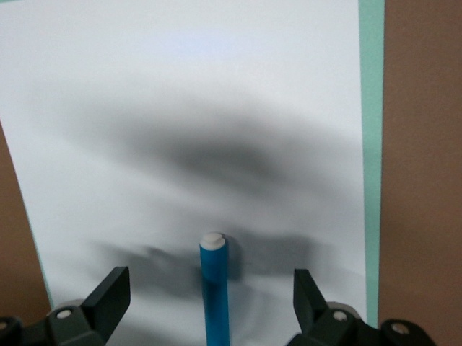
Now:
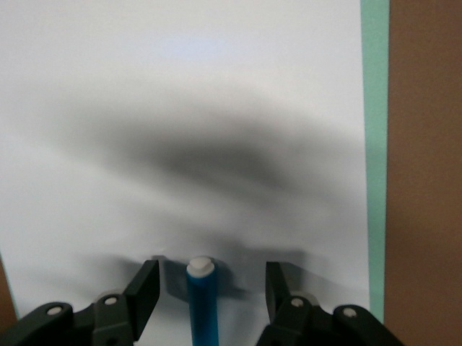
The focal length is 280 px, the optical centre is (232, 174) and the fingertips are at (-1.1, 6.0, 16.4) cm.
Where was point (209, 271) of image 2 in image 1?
[220, 244]
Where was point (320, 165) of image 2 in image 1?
[318, 163]
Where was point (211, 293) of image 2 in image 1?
[222, 265]
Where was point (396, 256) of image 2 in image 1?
[390, 247]
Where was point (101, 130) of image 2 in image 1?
[111, 125]
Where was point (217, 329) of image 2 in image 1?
[228, 302]
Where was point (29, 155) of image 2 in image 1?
[48, 148]
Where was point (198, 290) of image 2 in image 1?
[210, 262]
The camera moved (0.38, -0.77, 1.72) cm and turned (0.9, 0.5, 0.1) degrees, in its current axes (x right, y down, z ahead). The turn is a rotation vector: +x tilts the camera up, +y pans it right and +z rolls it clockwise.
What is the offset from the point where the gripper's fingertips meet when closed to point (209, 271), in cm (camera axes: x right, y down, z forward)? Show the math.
Same point in image 1: (220, 244)
Lens distortion: small
Corrected for the turn = (220, 244) rotated by (-0.9, -0.5, -0.1) degrees = (218, 249)
Shift in y = 249 - 271 = -22 px
Pixels from centre = 249 - 174 = 75 px
Depth = (focal length * move down - pixels from centre * move ahead) / shift = (280 * (-0.77) - 75 * 1.72) / (-22) = (-215.6 - 129) / (-22) = -344.6 / (-22) = 15.7 cm
Right of the camera = (x - centre x) * depth / focal length = (209 - 232) * 15.7 / 280 = -1.3 cm
Down from the camera = (y - centre y) * depth / focal length = (271 - 174) * 15.7 / 280 = 5.4 cm
From the fingertips = (right, down, depth) - fingertips = (-1.3, 5.4, 15.7) - (-1.1, 6.0, 16.4) = (-0.2, -0.6, -0.7) cm
Is that point where the fingertips would close? yes
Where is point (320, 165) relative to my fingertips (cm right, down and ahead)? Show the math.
Same point in image 1: (318, 163)
Lens distortion: small
Corrected for the turn = (318, 163) rotated by (-0.9, -0.5, -0.1) degrees = (315, 167)
Shift in x = 315 - 320 = -5 px, too small to triangulate
Depth by eye ≈ 14.8 cm
Right of the camera = (x - centre x) * depth / focal length = (320 - 232) * 14.8 / 280 = 4.7 cm
Down from the camera = (y - centre y) * depth / focal length = (165 - 174) * 14.8 / 280 = -0.5 cm
From the fingertips = (right, down, depth) - fingertips = (4.7, -0.5, 14.8) - (-1.1, 6.0, 16.4) = (5.8, -6.5, -1.6) cm
Is that point where the fingertips would close? no
